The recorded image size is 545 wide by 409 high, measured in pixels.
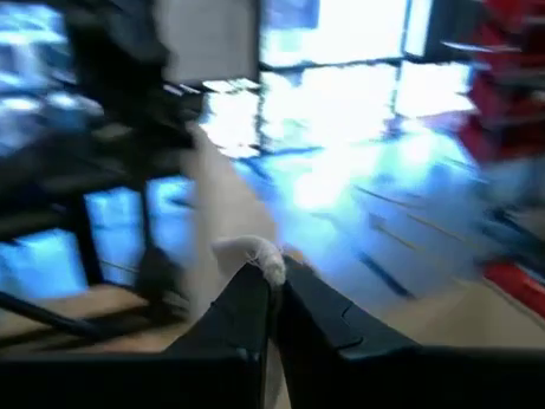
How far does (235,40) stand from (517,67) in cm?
214.7

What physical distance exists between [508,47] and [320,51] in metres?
1.509

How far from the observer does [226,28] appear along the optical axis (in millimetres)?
3254

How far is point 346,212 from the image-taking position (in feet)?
9.942

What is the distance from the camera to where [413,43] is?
3825 mm

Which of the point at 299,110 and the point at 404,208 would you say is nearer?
the point at 404,208

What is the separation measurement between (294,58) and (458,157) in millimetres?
1837

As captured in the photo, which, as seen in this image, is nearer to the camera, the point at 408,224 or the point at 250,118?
the point at 408,224

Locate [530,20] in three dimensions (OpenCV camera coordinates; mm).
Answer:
(1680, -1205, 2679)

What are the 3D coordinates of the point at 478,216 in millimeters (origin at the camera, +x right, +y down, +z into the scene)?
(1499, 93, 2951)

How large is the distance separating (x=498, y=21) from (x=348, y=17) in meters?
1.245

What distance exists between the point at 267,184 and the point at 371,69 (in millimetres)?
1627

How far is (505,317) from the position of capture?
58.1 centimetres

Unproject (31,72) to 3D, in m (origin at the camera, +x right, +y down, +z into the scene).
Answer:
(-1.611, -0.882, 2.413)

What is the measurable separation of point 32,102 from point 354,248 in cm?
239.3

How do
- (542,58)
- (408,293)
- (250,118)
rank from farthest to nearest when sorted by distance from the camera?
(250,118) → (542,58) → (408,293)

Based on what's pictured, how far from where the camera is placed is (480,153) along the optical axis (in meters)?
3.361

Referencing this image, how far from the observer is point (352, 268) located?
2.390m

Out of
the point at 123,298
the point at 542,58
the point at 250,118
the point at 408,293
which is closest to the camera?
the point at 123,298

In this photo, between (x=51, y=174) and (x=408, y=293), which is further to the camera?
(x=408, y=293)

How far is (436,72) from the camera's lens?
4.124 metres

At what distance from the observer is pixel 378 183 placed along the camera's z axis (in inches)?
137.26

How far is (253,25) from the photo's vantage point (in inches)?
131.22
